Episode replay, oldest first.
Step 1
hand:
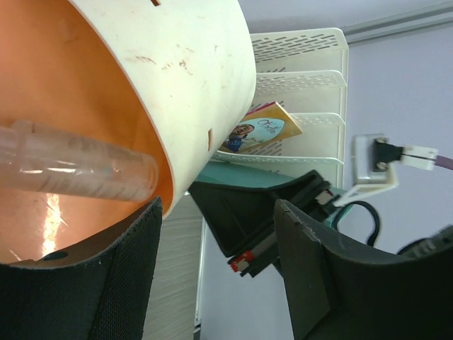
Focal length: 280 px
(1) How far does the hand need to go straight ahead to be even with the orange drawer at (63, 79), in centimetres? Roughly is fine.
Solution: about 10 cm
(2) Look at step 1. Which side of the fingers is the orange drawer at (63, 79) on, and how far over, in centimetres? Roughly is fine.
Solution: 11 cm to the left
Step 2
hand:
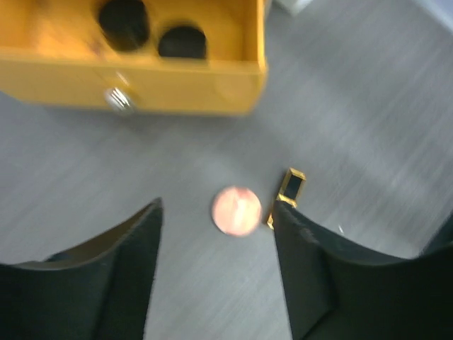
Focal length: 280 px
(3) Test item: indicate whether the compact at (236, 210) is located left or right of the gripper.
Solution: right
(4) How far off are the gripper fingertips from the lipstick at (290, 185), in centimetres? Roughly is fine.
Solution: about 20 cm
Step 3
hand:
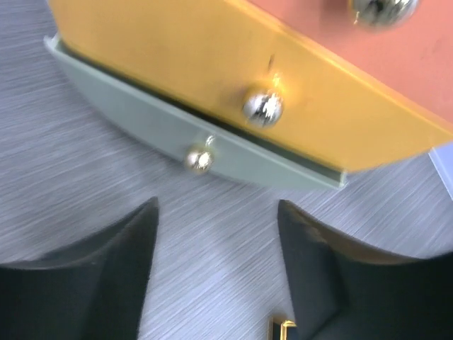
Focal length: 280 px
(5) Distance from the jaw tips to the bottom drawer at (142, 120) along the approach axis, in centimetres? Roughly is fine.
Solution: about 8 cm
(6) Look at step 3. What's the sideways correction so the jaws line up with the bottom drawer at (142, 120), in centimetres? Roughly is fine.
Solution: 6 cm to the left
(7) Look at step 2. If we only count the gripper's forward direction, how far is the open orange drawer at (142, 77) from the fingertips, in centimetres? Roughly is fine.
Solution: about 10 cm
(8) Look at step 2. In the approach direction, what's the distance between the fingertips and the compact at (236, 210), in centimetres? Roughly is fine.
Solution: about 10 cm
